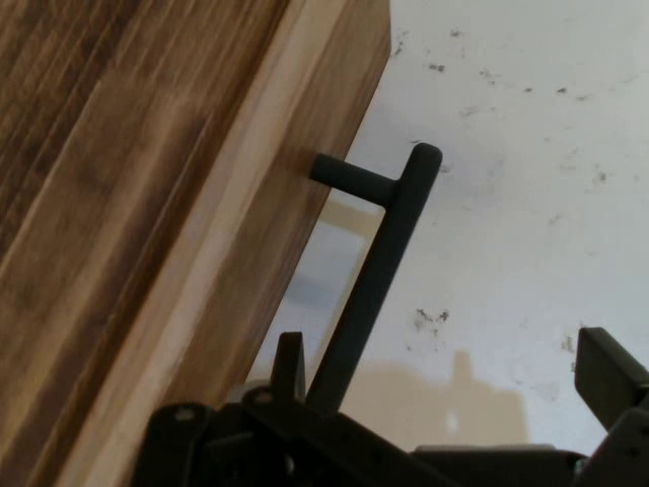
<question>For pixel <212, 63> and pixel <380, 151>, which is farther from the camera?</question>
<answer>pixel <380, 151></answer>
<question>For pixel <373, 230> and pixel <206, 363>, which is farther from the camera?</question>
<answer>pixel <373, 230></answer>
<question>From where this photo was taken, how far away is pixel <342, 278>? Answer in mm.</question>
<answer>345 mm</answer>
<question>what depth is pixel <545, 341> at
Answer in mm.</question>
<answer>320 mm</answer>
